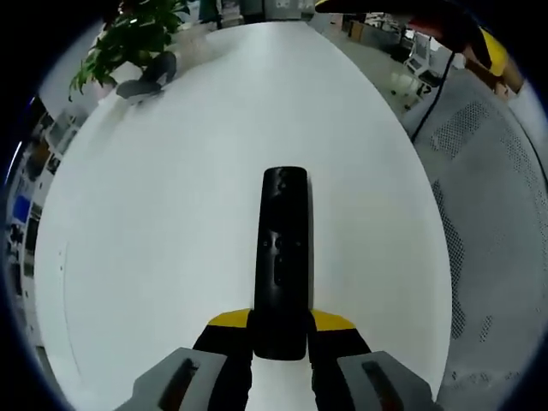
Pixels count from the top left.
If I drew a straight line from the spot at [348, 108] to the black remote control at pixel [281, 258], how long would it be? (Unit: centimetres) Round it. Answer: around 23 centimetres
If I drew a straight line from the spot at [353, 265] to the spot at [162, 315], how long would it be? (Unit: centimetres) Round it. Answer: around 18 centimetres
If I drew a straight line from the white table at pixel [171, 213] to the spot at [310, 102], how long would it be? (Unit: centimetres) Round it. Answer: around 23 centimetres
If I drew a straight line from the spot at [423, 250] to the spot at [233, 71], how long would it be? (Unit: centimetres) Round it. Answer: around 43 centimetres
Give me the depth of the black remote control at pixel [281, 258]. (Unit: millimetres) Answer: around 121 millimetres
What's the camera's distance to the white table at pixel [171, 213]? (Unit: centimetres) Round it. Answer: around 16 centimetres
